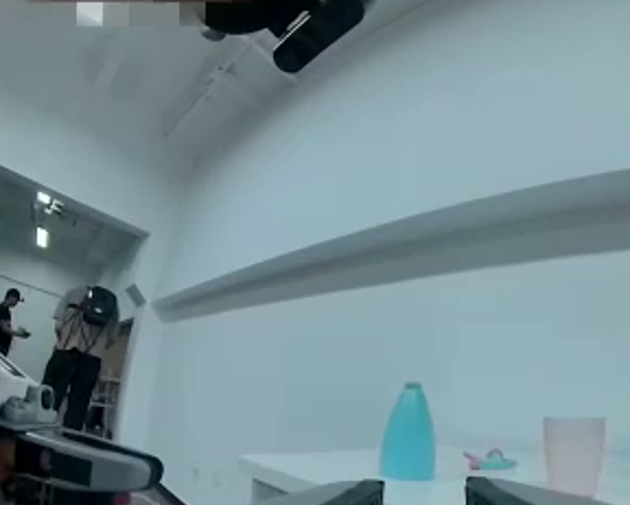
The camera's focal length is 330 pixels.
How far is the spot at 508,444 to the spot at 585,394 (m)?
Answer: 0.259 m.
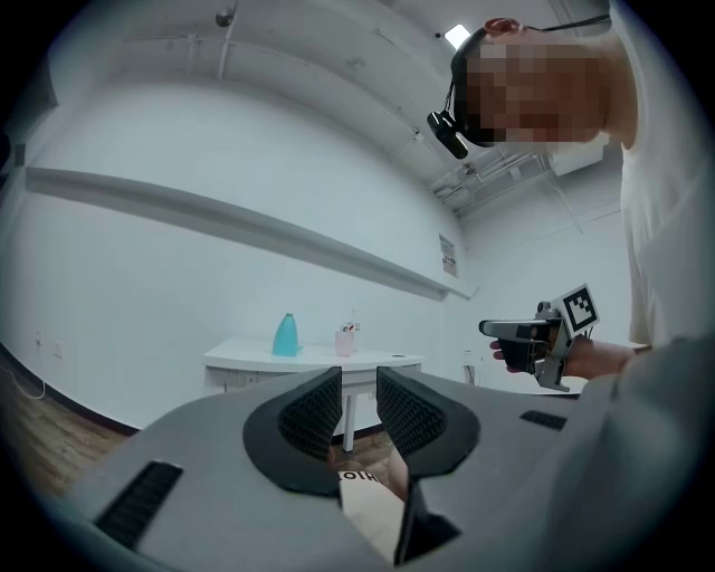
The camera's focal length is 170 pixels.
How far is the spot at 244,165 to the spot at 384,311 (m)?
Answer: 1.639 m.
